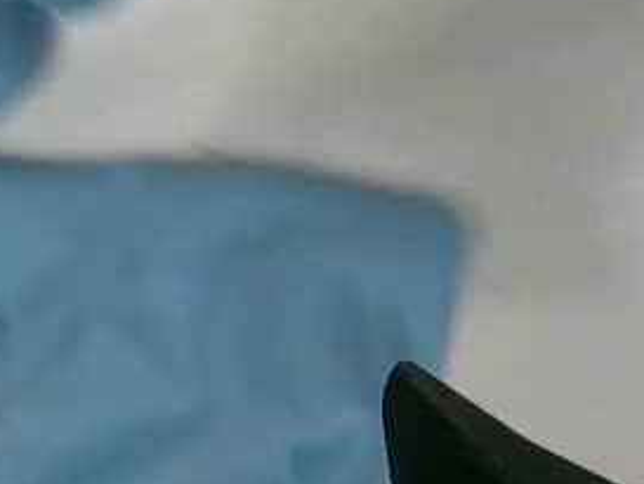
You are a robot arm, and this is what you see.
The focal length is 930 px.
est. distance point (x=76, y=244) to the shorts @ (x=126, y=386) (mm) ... 47
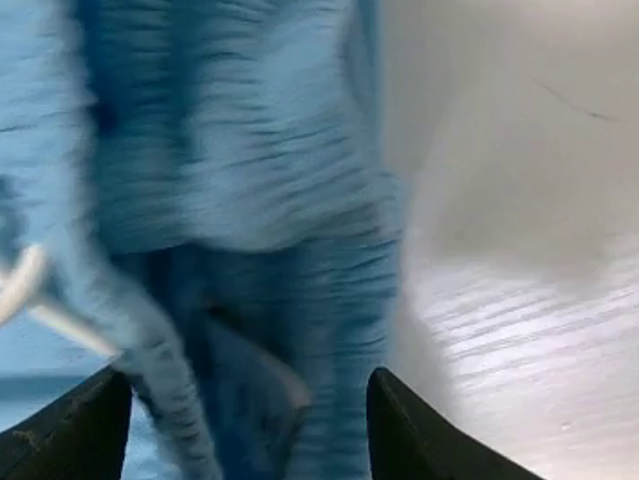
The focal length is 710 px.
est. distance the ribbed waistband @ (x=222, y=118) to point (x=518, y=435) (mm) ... 107
